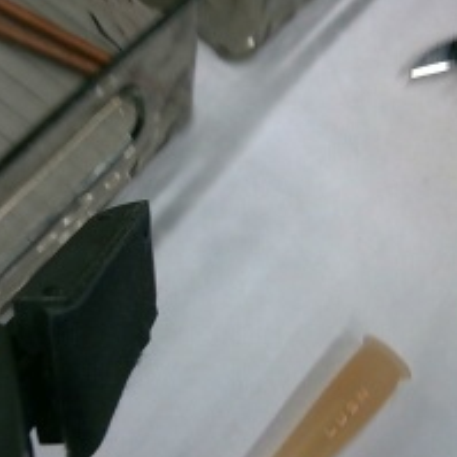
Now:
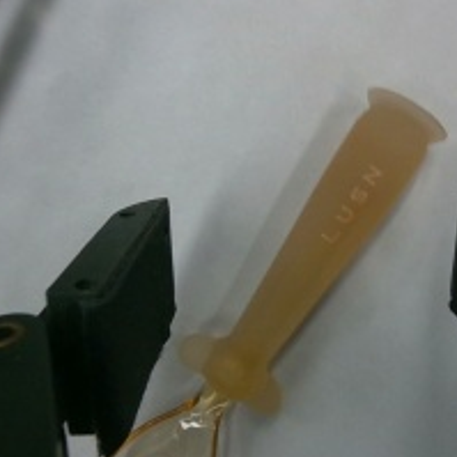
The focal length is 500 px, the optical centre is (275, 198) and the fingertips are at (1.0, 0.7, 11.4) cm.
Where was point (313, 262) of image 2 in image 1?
[313, 450]
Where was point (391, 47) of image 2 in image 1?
[382, 308]
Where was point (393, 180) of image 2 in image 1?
[374, 401]
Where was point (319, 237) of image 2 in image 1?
[321, 430]
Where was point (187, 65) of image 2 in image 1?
[248, 289]
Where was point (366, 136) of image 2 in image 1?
[359, 366]
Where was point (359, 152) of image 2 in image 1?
[354, 376]
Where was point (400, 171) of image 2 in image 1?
[379, 396]
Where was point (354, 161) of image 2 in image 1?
[351, 382]
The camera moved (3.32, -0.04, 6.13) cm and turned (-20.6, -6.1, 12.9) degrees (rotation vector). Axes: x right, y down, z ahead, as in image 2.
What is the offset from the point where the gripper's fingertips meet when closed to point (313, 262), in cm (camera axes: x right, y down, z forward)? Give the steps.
In image 1: (313, 450)
Lens distortion: small
With the camera's turn undone = (313, 450) rotated by (20.6, 6.1, -12.9) degrees = (393, 237)
Parallax in x = 393 - 313 = 80 px
Pixels from centre = 393 - 275 = 118 px
Depth = (focal length × move right - pixels from centre × move ahead) / parallax = (500 × 3.32 - 118 × 6.13) / 80 = (1660 - 723.34) / 80 = 936.66 / 80 = 11.7 cm
Right of the camera = (x - centre x) × depth / focal length = (313 - 275) × 11.7 / 500 = 0.9 cm
Down from the camera = (y - centre y) × depth / focal length = (262 - 198) × 11.7 / 500 = 1.5 cm
From the fingertips = (right, down, depth) - fingertips = (0.9, 1.5, 11.7) - (1.0, 0.7, 11.4) = (-0.1, 0.8, 0.3) cm
Between the fingers? yes
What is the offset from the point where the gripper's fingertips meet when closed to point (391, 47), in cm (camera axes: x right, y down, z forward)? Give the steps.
In image 1: (382, 308)
Lens distortion: small
With the camera's turn undone = (382, 308) rotated by (20.6, 6.1, -12.9) degrees = (441, 94)
Parallax in x = 441 - 391 = 50 px
Pixels from centre = 441 - 275 = 166 px
Depth = (focal length × move right - pixels from centre × move ahead) / parallax = (500 × 3.32 - 166 × 6.13) / 50 = (1660 - 1017.58) / 50 = 642.42 / 50 = 12.8 cm
Right of the camera = (x - centre x) × depth / focal length = (391 - 275) × 12.8 / 500 = 3.0 cm
Down from the camera = (y - centre y) × depth / focal length = (47 - 198) × 12.8 / 500 = -3.9 cm
From the fingertips = (right, down, depth) - fingertips = (3.0, -3.9, 12.8) - (1.0, 0.7, 11.4) = (2.0, -4.6, 1.4) cm
Between the fingers? no
